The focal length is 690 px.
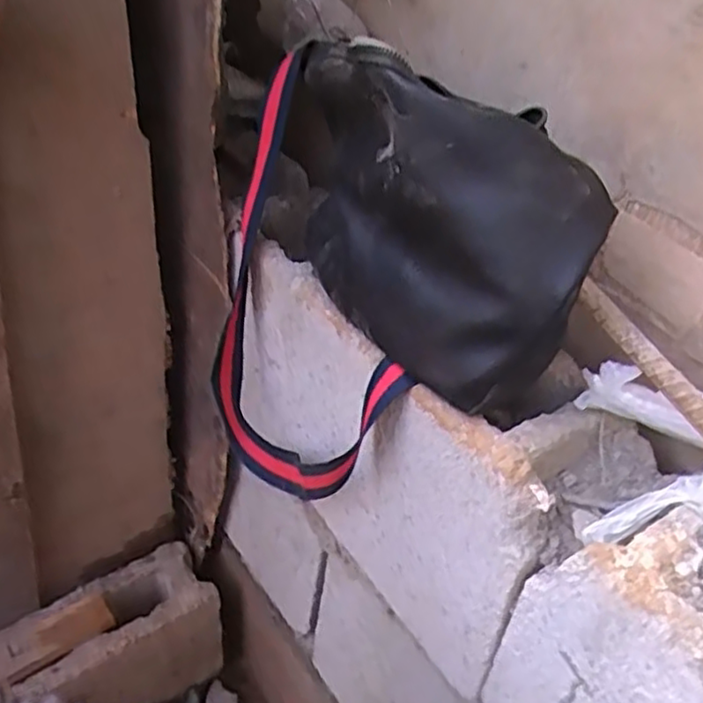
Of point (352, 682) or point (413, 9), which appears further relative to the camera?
point (352, 682)

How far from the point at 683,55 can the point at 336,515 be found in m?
0.38

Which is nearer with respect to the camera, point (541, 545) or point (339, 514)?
point (541, 545)

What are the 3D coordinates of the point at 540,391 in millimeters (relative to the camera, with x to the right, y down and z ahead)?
(121, 26, 444)

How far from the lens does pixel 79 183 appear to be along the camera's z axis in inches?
19.96

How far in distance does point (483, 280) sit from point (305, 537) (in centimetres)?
36.4

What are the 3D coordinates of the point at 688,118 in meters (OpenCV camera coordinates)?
(0.175, -0.121, 0.359)

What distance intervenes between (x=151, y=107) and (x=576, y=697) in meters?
0.46

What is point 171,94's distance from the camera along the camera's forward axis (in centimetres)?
49.1

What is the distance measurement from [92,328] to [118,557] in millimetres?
321

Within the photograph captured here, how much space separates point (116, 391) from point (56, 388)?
0.05m

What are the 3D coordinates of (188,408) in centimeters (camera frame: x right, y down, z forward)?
(-16.8, 5.8, 71.0)

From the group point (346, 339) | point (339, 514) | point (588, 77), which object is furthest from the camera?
point (339, 514)

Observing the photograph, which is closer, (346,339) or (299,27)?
(346,339)

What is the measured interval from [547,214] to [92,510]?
60.0 cm

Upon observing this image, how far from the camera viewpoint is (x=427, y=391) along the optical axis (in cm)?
40.4

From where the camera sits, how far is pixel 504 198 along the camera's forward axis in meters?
0.34

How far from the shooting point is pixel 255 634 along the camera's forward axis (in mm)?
850

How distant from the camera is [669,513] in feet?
1.18

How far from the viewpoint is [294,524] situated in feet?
2.12

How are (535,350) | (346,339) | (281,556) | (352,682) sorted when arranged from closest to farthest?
(535,350) → (346,339) → (352,682) → (281,556)

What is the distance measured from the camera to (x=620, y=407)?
14.91 inches

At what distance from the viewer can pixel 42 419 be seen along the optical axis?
0.66 meters
